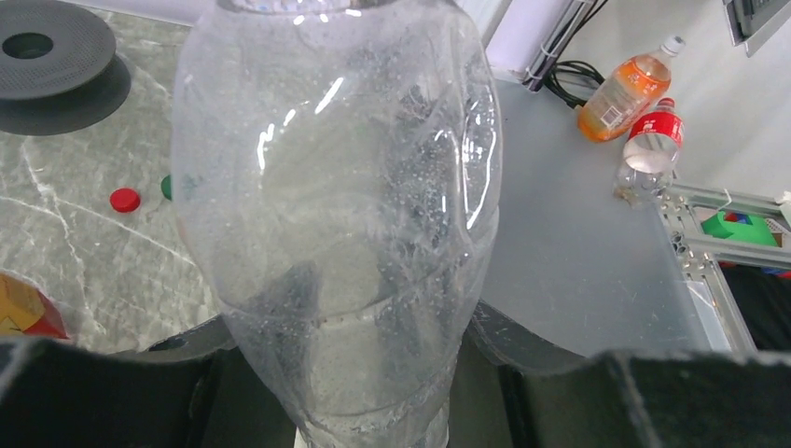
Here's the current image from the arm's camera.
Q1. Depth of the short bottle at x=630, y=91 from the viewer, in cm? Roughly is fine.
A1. 69cm

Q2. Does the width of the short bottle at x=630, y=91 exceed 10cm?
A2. nope

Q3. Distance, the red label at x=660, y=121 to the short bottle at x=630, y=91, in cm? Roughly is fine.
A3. 10cm

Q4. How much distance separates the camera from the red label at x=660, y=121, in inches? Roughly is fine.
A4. 29in

